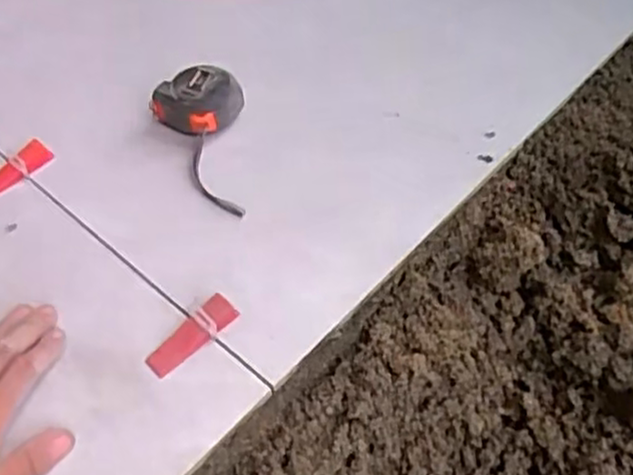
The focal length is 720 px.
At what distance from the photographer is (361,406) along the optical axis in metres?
0.54

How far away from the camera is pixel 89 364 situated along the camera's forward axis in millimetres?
519

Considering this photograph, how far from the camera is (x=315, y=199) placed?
0.60 m

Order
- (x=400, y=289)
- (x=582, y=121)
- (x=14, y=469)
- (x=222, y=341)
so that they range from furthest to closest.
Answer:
(x=582, y=121) → (x=400, y=289) → (x=222, y=341) → (x=14, y=469)

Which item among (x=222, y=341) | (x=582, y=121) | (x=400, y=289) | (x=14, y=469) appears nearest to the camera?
(x=14, y=469)

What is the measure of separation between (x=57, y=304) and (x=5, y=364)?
2.92 inches

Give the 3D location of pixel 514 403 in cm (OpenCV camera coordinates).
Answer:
(15.8, 13.3, 58.1)

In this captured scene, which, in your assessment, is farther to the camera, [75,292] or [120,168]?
[120,168]

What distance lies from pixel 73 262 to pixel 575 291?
1.350 ft

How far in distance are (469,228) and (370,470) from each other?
21.9 centimetres

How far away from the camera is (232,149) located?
2.133 ft

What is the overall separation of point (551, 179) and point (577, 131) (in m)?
0.05

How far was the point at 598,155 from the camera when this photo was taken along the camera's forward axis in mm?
624

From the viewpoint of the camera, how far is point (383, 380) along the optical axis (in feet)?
1.82

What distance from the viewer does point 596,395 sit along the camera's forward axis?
0.56 m

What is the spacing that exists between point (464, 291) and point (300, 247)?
0.15m

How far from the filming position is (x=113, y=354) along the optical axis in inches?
20.56

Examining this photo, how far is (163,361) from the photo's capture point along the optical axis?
51.6 centimetres

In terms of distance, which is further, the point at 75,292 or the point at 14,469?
the point at 75,292

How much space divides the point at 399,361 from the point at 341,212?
0.422ft

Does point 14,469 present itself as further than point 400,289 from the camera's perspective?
No

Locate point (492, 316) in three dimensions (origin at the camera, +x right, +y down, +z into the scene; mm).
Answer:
(147, 66, 606)

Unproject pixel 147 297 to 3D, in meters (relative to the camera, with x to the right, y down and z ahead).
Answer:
(-0.131, 0.046, 0.550)
